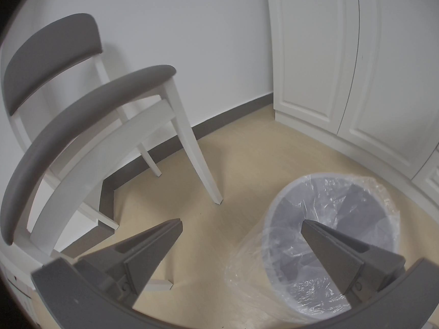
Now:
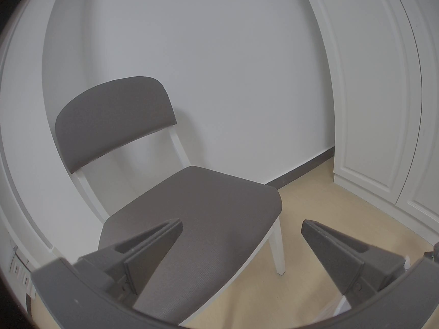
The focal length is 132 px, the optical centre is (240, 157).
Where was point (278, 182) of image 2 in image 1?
[219, 121]
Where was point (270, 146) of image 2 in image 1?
[206, 80]
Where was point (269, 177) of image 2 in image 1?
[209, 115]
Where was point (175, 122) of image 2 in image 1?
[101, 50]
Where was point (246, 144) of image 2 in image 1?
[179, 76]
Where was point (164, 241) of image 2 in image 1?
on the gripper
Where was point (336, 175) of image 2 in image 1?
[276, 111]
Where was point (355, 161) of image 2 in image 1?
[293, 93]
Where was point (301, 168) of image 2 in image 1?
[242, 108]
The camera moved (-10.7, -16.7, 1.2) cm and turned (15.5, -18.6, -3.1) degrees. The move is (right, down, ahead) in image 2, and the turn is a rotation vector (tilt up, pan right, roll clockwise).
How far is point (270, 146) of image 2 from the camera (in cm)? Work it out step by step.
Same point in image 1: (206, 80)
Lens distortion: too large to triangulate
Depth by eye ≈ 73.0 cm
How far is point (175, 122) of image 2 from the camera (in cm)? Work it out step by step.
Same point in image 1: (101, 50)
Lens distortion: too large to triangulate
Depth by eye ≈ 42.9 cm
